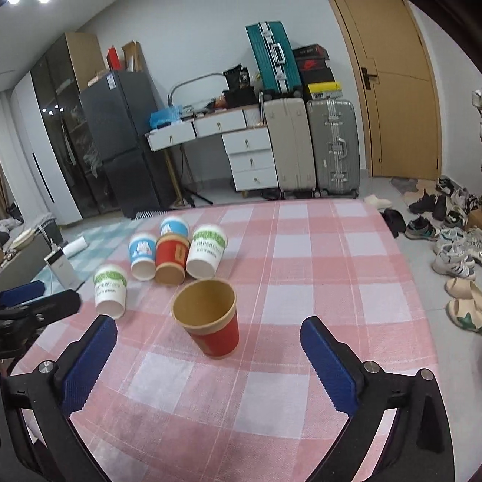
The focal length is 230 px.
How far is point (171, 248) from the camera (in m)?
0.41
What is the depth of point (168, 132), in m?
1.60
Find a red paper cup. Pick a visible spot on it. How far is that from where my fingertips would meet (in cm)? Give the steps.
Where the fingertips would meet: at (209, 318), depth ≈ 12.9 cm
Red paper cup: at (205, 307), depth ≈ 27.7 cm
Forward = object depth − fingertip depth = 27.7 − 12.9 = 14.8 cm
Right of the fingertips ≈ -0.4 cm
Down from the fingertips ≈ 2.7 cm
Straight-line distance = √(forward² + right² + down²) = √(14.8² + (-0.4)² + 2.7²) = 15.0 cm
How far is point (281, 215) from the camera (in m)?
0.52
